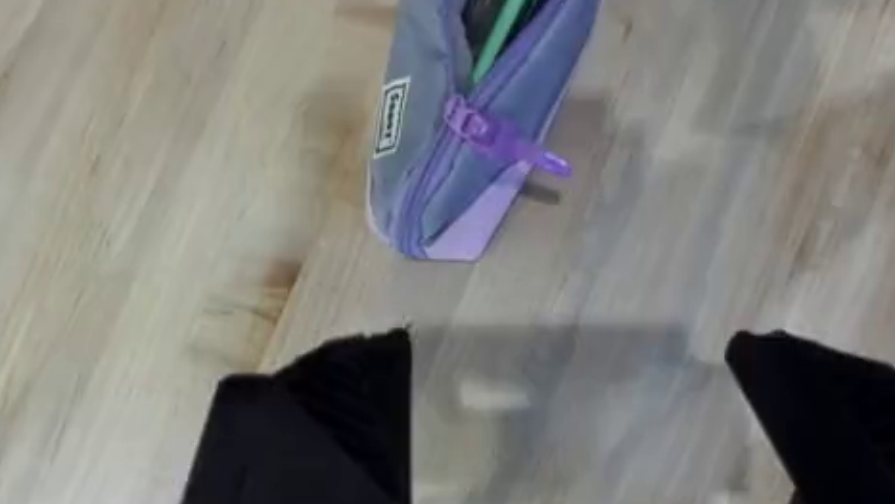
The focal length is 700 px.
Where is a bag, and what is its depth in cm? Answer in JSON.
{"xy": [458, 152], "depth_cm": 31.2}
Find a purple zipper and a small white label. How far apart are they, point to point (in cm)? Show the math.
Purple zipper: pixel (420, 192), depth ≈ 32.0 cm
Small white label: pixel (393, 96), depth ≈ 35.4 cm
Difference in the image plane ≈ 5.5 cm
Depth difference = 35.4 - 32.0 = 3.4 cm
Total distance = √(difference in the image plane² + depth difference²) = √(5.5² + 3.4²) = 6.5 cm
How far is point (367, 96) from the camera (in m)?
0.411
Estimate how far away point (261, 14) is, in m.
0.425
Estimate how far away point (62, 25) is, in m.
0.441
